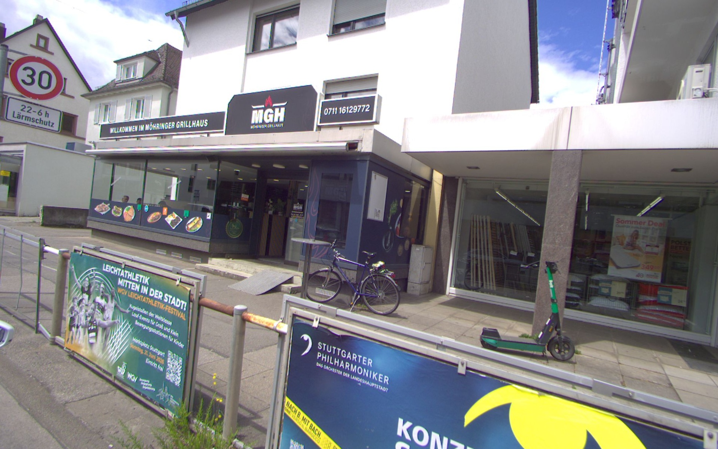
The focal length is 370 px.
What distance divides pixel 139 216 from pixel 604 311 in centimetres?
1206

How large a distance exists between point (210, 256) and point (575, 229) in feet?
25.8

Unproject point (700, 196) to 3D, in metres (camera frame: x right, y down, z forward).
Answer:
(6.60, -0.72, 7.17)

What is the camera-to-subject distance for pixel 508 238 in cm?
1002

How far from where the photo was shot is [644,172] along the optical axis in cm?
634

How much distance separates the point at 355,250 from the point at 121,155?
8440 millimetres

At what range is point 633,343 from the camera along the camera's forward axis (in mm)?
6243

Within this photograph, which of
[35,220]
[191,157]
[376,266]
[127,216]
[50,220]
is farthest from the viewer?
[35,220]

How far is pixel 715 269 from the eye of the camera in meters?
6.66

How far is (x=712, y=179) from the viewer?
20.6 ft

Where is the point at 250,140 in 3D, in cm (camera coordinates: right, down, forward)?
(-249, -205, 837)

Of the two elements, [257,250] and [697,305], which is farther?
[257,250]

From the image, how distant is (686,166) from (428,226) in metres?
4.92

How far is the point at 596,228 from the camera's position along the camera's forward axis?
49.0 ft

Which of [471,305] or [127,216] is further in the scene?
[127,216]

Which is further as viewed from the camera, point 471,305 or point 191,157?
point 191,157

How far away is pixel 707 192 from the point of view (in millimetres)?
6751

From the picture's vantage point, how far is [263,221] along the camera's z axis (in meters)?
10.2

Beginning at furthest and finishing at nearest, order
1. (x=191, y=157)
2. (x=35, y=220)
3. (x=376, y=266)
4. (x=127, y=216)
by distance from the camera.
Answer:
(x=35, y=220), (x=127, y=216), (x=191, y=157), (x=376, y=266)

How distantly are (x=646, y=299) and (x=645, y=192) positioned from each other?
2111 millimetres

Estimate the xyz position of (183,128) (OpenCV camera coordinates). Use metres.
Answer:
(-4.79, -2.75, 9.99)

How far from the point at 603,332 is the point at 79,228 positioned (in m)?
18.2

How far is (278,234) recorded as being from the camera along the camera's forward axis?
1091 cm
